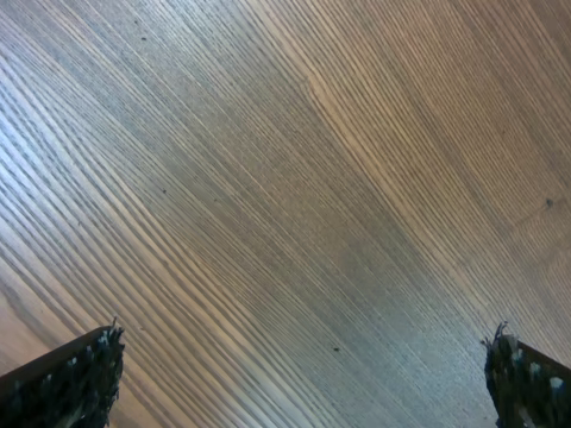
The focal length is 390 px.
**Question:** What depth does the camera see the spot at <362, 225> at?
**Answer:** 10.0in.

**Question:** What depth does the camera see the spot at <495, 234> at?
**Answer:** 10.1in.

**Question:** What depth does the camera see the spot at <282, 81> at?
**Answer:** 9.1in.

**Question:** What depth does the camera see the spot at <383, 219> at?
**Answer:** 10.0in.

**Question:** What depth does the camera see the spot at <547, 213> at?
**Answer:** 9.9in.

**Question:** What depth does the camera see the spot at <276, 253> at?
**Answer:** 10.2in.

